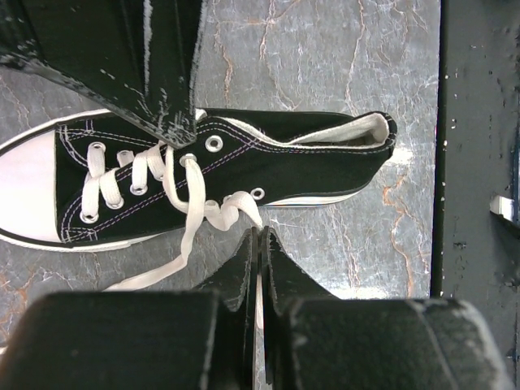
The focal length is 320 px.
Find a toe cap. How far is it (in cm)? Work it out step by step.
Location: (28, 166)
Edge pixels: (25, 140), (30, 238)
Apparent span = sqrt((30 - 25)**2 + (238 - 140)**2) = 98 px
True span ~ 5.9 cm
Distance from the camera = focal length * true span / apparent span = 320 * 5.9 / 98 = 19.3 cm
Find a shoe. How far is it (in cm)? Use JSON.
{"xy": [89, 186], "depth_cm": 17.6}
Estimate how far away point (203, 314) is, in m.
0.033
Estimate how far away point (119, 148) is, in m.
0.196
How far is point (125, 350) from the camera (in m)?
0.030
